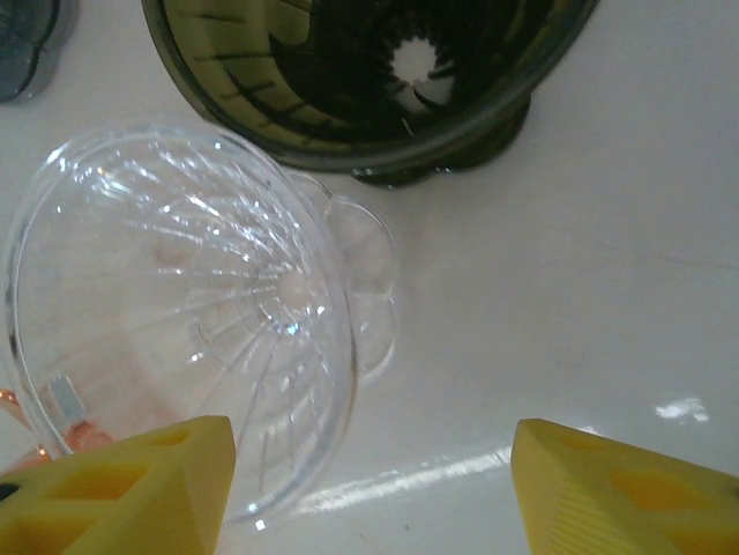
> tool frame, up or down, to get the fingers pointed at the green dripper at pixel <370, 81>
up
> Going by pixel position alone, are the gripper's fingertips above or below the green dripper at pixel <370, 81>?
below
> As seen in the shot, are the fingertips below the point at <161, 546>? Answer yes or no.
no
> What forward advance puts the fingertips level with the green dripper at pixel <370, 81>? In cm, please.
10.4 centimetres
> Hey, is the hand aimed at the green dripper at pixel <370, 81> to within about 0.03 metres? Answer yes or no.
no
